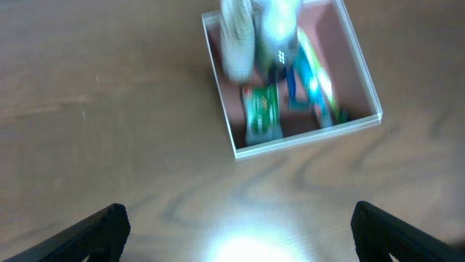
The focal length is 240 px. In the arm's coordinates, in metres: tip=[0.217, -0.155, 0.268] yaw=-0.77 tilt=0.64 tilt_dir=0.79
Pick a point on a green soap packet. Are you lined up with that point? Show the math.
Green soap packet: at (260, 98)
Where the gripper would land if it went straight down: (231, 186)
Offset right in the picture ≈ 0.042 m
Offset up in the picture ≈ 0.132 m
Picture right, in the arm's axes = (cos(yaw), sin(yaw)) = (cos(-0.77), sin(-0.77)) = (0.718, -0.696)
Picture up, in the arm's axes = (-sin(yaw), cos(yaw)) = (0.696, 0.718)
Move = offset right · picture right + offset up · picture up = 0.042 · (0.718, -0.696) + 0.132 · (0.696, 0.718) = (0.122, 0.066) m
Target = tip + move = (0.217, -0.155) + (0.122, 0.066) = (0.339, -0.089) m
Length of the move = √(0.122² + 0.066²) = 0.139 m
Lined up (within 0.02 m)? 0.139 ≥ 0.02, so no
